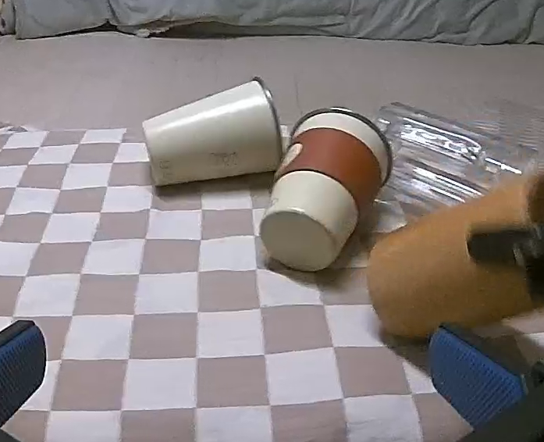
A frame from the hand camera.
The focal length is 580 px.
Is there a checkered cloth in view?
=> Yes.
